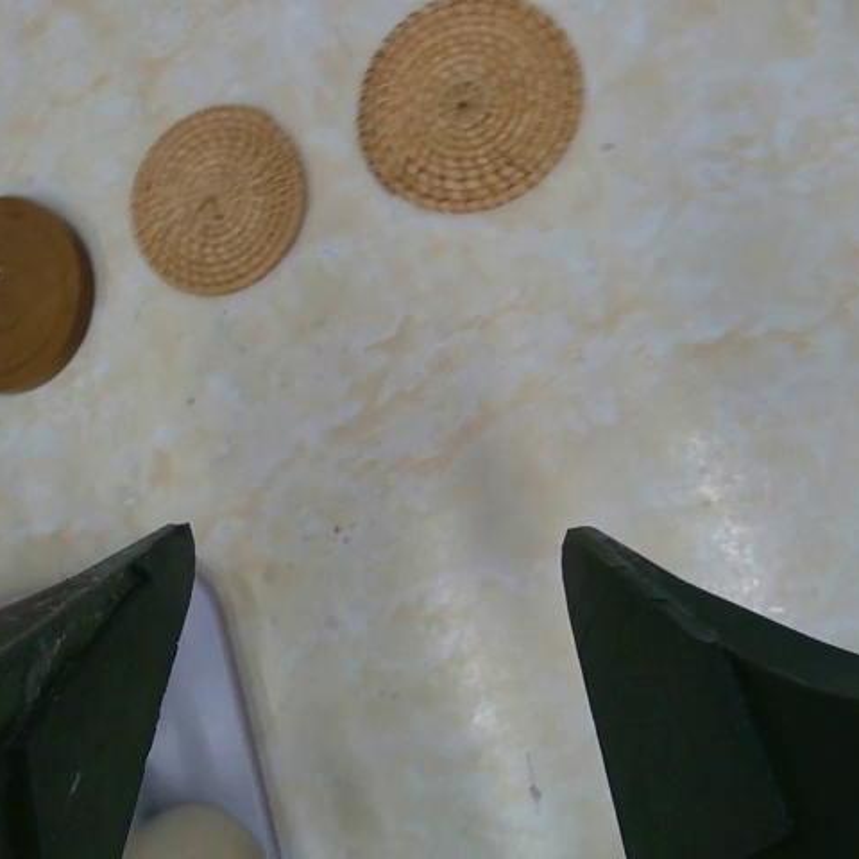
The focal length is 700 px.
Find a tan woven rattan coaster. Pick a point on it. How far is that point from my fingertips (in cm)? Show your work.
Where the fingertips would meet: pixel (377, 530), depth ~ 14.9 cm
Tan woven rattan coaster: pixel (473, 85), depth ~ 33.1 cm
Ahead = object depth - fingertip depth = 33.1 - 14.9 = 18.2 cm
Right of the fingertips ~ 4.1 cm
Down from the fingertips ~ -18.6 cm
Distance = sqrt(ahead**2 + right**2 + down**2) = sqrt(18.2**2 + 4.1**2 + (-18.6)**2) = 26.3 cm
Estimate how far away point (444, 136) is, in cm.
33.1
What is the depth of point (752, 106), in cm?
30.4
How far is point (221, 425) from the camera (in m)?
0.356
